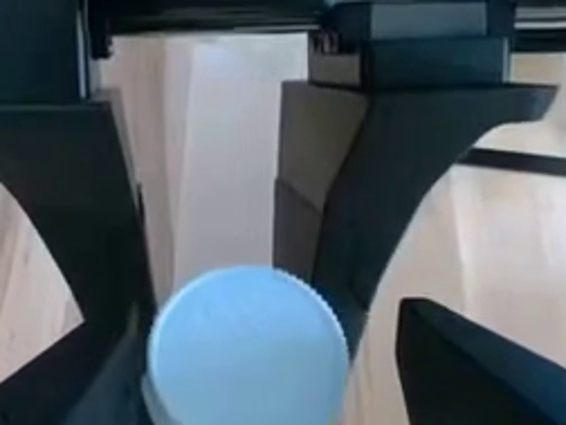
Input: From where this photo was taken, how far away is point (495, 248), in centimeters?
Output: 36.1 cm
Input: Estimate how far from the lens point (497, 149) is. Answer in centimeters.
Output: 39.0 cm
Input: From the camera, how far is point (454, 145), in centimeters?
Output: 12.3 cm
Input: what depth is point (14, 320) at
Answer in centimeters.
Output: 29.3 cm
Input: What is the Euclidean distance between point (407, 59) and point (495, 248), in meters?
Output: 0.263 m
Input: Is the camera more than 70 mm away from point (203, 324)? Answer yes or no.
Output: yes
